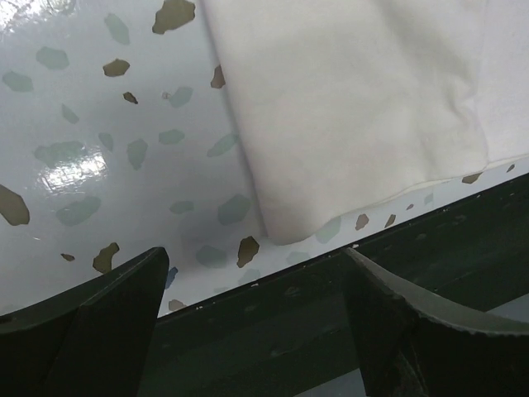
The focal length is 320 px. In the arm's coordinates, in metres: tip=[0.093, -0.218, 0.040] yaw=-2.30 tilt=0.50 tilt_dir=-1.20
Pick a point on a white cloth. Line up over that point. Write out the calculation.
White cloth: pixel (351, 93)
Going straight down, the gripper lands at: (240, 224)
Error right in the picture ≈ 0.057 m
Error up in the picture ≈ 0.068 m
Picture right, in the arm's axes = (cos(yaw), sin(yaw)) = (cos(-2.30), sin(-2.30)) = (-0.666, -0.746)
Picture up, in the arm's axes = (-sin(yaw), cos(yaw)) = (0.746, -0.666)
Move = error right × picture right + error up × picture up = 0.057 × (-0.666, -0.746) + 0.068 × (0.746, -0.666) = (0.013, -0.088) m
Goal = tip + move = (0.093, -0.218) + (0.013, -0.088) = (0.106, -0.306) m
Length of the move = √(0.013² + (-0.088)²) = 0.089 m
Already lined up (within 0.02 m)? 0.089 ≥ 0.02, so no
